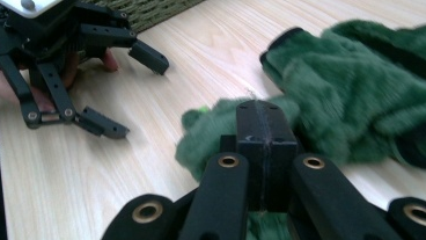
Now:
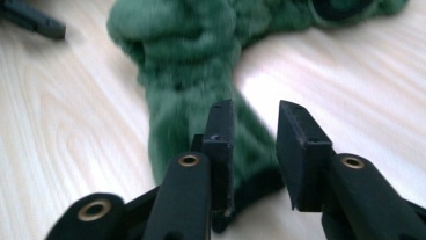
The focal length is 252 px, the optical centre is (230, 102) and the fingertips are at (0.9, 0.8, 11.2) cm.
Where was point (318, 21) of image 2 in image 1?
[401, 160]
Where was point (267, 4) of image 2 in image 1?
[350, 142]
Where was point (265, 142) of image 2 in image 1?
out of view
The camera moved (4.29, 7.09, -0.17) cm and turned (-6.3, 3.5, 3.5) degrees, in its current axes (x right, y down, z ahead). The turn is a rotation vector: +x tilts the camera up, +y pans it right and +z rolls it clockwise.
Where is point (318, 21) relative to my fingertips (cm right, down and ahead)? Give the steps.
In image 1: (401, 160)
Lens distortion: small
Without the rotation = (401, 160) rotated by (6.3, -3.5, -3.5) degrees = (379, 120)
Parallax in y = 120 - 21 = 99 px
Pixels from centre = 120 - 102 = 18 px
Depth = (focal length * move down - pixels from centre * move ahead) / parallax = (252 * 7.09 - 18 * (-0.17)) / 99 = (1786.68 - (-3.06)) / 99 = 1789.74 / 99 = 18.1 cm
Right of the camera = (x - centre x) * depth / focal length = (318 - 230) * 18.1 / 252 = 6.3 cm
Down from the camera = (y - centre y) * depth / focal length = (21 - 102) * 18.1 / 252 = -5.8 cm
Offset = (right, down, depth) - fingertips = (6.3, -5.8, 18.1) - (0.9, 0.8, 11.2) = (5.4, -6.6, 6.9) cm
Is that point where the fingertips would close? no
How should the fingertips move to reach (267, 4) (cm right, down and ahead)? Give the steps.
In image 1: (350, 142)
Lens distortion: small
Without the rotation = (350, 142) rotated by (6.3, -3.5, -3.5) degrees = (332, 107)
Parallax in y = 107 - 4 = 103 px
Pixels from centre = 107 - 102 = 5 px
Depth = (focal length * move down - pixels from centre * move ahead) / parallax = (252 * 7.09 - 5 * (-0.17)) / 103 = (1786.68 - (-0.85)) / 103 = 1787.53 / 103 = 17.4 cm
Right of the camera = (x - centre x) * depth / focal length = (267 - 230) * 17.4 / 252 = 2.6 cm
Down from the camera = (y - centre y) * depth / focal length = (4 - 102) * 17.4 / 252 = -6.8 cm
Offset = (right, down, depth) - fingertips = (2.6, -6.8, 17.4) - (0.9, 0.8, 11.2) = (1.7, -7.6, 6.2) cm
Is that point where the fingertips would close? no
